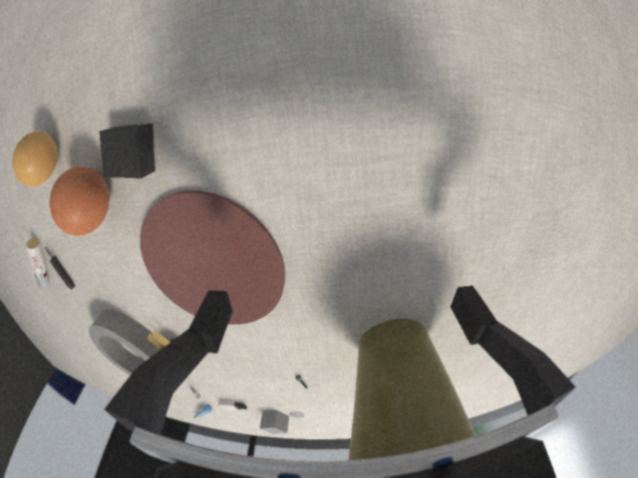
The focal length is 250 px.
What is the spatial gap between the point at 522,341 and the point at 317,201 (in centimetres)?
11.1

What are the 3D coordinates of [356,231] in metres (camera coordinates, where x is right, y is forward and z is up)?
(0.020, 0.133, 0.004)

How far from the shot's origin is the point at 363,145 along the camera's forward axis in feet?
0.363

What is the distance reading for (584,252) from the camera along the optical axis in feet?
0.440

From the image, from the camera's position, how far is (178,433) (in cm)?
109.7

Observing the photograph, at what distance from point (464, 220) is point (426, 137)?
5.3cm

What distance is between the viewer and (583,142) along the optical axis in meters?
0.092

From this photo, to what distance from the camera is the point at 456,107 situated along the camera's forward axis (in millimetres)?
97

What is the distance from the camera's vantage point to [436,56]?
86 mm

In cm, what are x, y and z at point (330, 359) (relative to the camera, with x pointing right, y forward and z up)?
(1.0, 19.5, -10.2)

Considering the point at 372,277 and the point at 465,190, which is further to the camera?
the point at 372,277

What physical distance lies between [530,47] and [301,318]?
8.81 inches

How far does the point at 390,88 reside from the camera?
0.096 metres

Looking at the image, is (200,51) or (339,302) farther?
(339,302)

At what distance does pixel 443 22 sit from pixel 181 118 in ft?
0.443

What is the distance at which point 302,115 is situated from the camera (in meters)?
0.104

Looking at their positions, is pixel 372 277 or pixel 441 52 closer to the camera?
pixel 441 52
